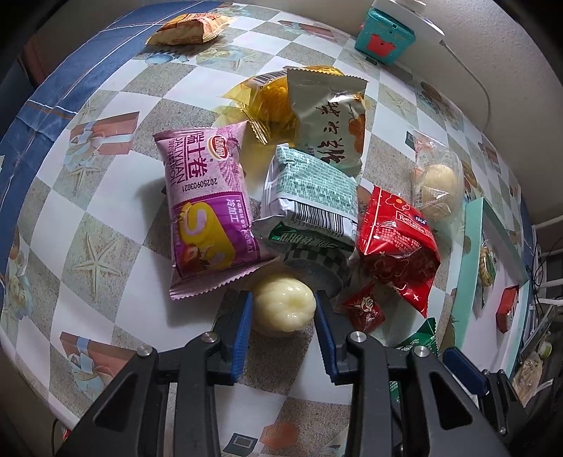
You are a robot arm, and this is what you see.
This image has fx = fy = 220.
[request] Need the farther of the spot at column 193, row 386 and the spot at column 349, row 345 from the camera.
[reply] spot at column 349, row 345
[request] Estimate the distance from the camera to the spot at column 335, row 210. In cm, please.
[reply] 12.0
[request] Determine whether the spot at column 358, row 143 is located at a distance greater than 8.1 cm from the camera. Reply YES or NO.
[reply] YES
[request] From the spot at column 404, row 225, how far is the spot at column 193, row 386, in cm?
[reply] 14.5
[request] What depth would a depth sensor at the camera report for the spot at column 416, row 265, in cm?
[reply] 13.0
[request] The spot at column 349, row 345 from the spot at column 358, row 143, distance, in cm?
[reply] 13.7
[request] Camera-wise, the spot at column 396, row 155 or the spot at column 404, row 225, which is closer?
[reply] spot at column 404, row 225
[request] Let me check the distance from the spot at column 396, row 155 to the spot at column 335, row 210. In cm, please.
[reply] 12.9
